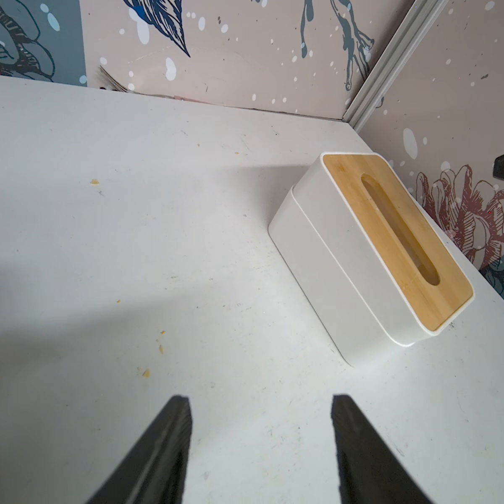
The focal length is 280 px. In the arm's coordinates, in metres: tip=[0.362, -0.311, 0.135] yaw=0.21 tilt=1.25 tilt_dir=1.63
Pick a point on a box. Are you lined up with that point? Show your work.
Box: pixel (337, 262)
Going straight down, the gripper lands at: (184, 462)
Gap right in the image: about 0.100 m
Gap up in the image: about 0.140 m
Image right, in the arm's axes = (cos(yaw), sin(yaw)) = (cos(0.21), sin(0.21)) = (0.978, 0.208)
Image up, in the arm's axes = (-sin(yaw), cos(yaw)) = (-0.208, 0.978)
Move = gap right * image right + gap up * image up = 0.100 * (0.978, 0.208) + 0.140 * (-0.208, 0.978) = (0.069, 0.158) m
Goal = tip + move = (0.362, -0.311) + (0.069, 0.158) = (0.431, -0.153) m
Distance to move = sqrt(0.069^2 + 0.158^2) = 0.172 m
Lined up (within 0.02 m)? 0.172 >= 0.02, so no
